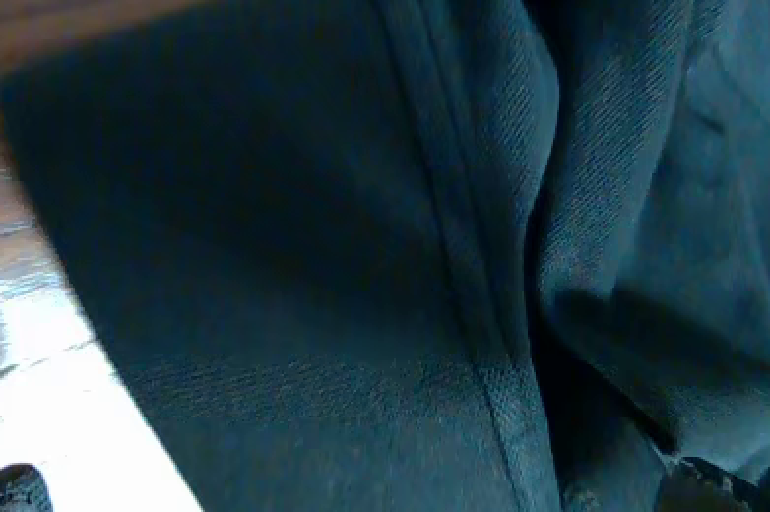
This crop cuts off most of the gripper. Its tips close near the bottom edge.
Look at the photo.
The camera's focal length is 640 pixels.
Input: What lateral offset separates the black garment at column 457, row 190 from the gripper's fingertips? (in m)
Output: Right by 0.02 metres.
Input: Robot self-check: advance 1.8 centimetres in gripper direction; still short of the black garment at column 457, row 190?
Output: Yes.
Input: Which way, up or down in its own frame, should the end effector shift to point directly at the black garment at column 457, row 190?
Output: Up.
